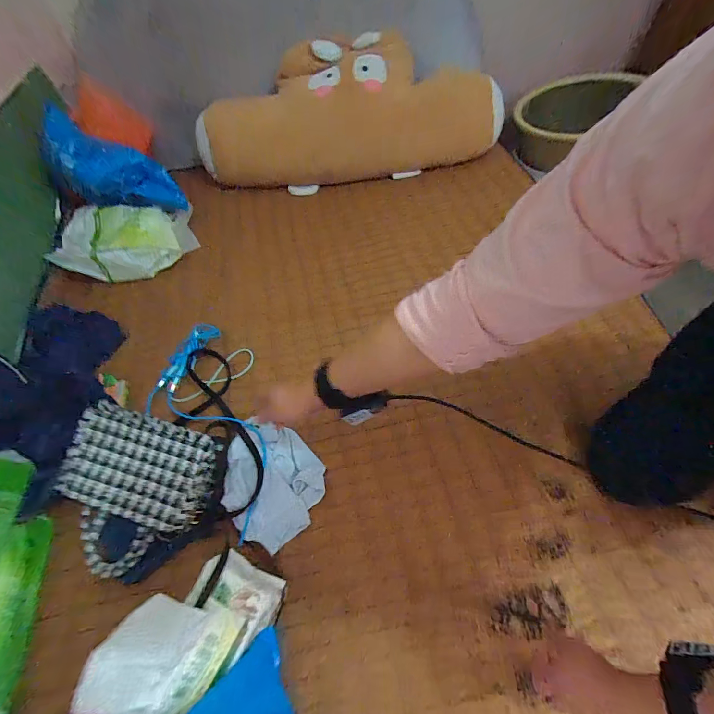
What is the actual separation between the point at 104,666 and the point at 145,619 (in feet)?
0.17

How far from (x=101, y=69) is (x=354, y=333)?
1237mm

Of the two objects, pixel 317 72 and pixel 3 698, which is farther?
pixel 317 72

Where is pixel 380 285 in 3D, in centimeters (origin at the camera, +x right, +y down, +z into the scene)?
(6.4, -19.5, 91.4)

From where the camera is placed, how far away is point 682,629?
0.48 meters

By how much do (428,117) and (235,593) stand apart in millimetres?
1605

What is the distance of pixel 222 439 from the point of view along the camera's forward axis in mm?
666

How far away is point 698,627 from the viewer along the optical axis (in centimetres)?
47.7

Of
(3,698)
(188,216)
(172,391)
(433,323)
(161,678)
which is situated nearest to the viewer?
(433,323)

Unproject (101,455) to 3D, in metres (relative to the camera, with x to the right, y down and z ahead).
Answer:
(-0.444, 0.170, 0.578)

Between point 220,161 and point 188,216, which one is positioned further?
point 220,161

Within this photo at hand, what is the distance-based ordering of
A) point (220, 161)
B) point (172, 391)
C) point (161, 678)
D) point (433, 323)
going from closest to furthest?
point (433, 323)
point (161, 678)
point (172, 391)
point (220, 161)

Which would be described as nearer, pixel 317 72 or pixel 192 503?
pixel 192 503

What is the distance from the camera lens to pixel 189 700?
0.39m

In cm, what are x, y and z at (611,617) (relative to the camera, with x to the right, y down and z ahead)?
(36.9, 37.9, 48.6)

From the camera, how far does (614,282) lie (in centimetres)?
21.0

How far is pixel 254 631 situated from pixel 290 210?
1051 millimetres

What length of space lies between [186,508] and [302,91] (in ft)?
3.88

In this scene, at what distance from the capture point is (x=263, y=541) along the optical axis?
0.56 meters

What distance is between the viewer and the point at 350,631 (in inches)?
19.78

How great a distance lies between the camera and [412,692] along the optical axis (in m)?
0.47

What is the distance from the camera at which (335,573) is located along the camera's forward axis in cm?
54.2

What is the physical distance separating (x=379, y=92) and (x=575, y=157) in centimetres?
119.7
